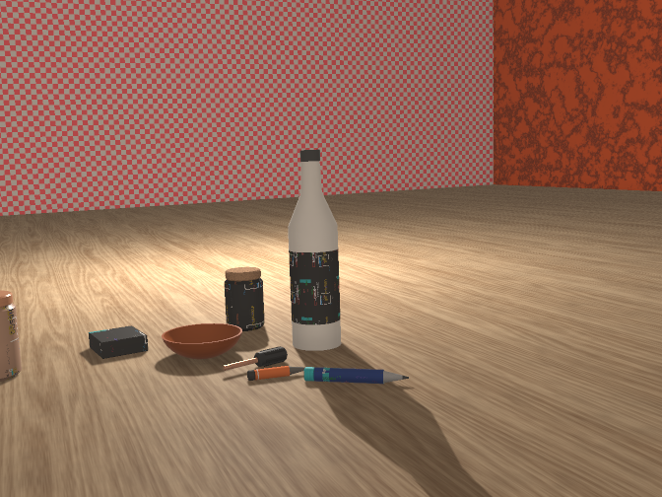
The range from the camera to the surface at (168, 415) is 0.807 meters.
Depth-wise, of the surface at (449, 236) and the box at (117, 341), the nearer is the box at (117, 341).
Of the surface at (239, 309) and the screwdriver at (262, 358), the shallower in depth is the screwdriver at (262, 358).
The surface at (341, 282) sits 1.609 meters from the camera.
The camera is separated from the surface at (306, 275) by 1.045 meters.
